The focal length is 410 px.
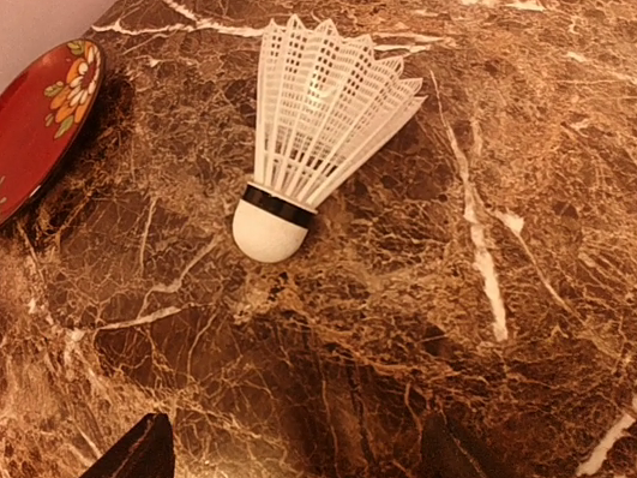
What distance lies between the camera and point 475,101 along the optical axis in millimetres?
157

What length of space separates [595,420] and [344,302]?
0.318 feet

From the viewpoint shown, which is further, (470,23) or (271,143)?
(470,23)

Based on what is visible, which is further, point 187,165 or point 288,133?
point 187,165

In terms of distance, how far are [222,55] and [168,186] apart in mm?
84

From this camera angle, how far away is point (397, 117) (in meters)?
0.134

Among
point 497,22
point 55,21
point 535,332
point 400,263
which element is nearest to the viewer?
point 535,332

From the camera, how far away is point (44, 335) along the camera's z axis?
0.172 metres

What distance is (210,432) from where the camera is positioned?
0.446 feet

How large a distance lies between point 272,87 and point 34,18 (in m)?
0.302

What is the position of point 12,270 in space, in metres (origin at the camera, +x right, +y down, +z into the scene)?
(-0.181, 0.020, 0.197)

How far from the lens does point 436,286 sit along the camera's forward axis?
13.6 cm

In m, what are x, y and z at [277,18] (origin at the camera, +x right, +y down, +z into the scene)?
(-0.022, -0.125, 0.210)

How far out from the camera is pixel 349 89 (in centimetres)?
12.2

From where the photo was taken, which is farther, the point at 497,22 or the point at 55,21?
the point at 55,21

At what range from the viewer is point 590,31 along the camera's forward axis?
0.155 metres

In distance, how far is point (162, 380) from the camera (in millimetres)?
148

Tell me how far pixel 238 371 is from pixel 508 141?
13.5 centimetres

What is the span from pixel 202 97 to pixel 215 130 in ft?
0.088

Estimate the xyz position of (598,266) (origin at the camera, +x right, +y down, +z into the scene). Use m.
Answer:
(0.098, 0.010, 0.121)

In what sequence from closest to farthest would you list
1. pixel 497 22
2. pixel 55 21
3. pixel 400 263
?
pixel 400 263
pixel 497 22
pixel 55 21

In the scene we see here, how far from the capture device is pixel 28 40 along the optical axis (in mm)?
267

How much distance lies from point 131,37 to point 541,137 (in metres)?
0.267
